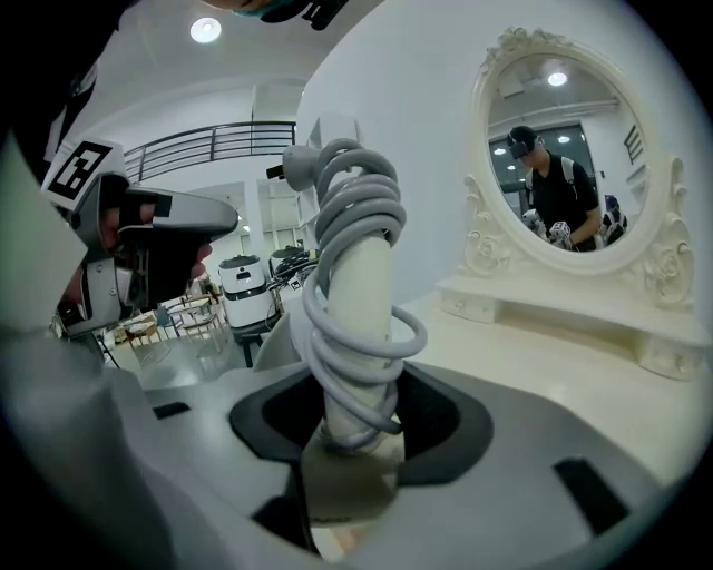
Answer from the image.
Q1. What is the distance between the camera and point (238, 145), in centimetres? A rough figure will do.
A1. 232

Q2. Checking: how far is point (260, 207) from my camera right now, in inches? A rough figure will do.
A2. 103

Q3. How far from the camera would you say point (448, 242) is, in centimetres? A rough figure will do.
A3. 59

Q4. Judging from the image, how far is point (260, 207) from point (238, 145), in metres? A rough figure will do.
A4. 1.51

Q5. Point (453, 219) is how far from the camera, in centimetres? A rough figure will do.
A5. 55

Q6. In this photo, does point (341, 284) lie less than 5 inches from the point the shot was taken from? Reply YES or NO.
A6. YES

